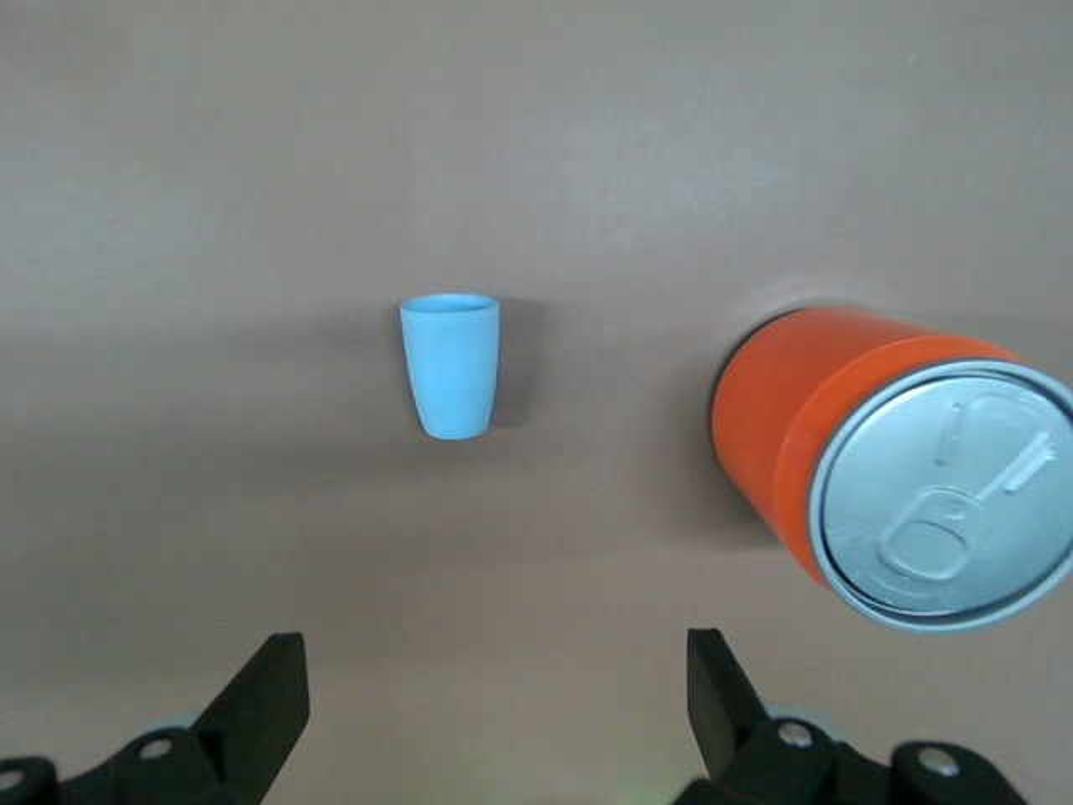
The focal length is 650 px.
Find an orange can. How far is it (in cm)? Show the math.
Position in the image: (902, 451)
Opposite edges: (860, 610), (931, 330)
Apparent size = √((931 - 860)² + (610 - 330)²) = 289 px
Actual size ≈ 17.0 cm
Depth = focal length · actual size / apparent size = 650 · 17.0 / 289 = 38.2 cm
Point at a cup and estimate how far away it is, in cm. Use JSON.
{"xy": [448, 327], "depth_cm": 48.1}
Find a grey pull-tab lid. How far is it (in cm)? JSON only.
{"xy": [941, 507], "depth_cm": 36.1}
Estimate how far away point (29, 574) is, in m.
0.605
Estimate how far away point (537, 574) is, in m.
0.597
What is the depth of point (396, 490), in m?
0.579
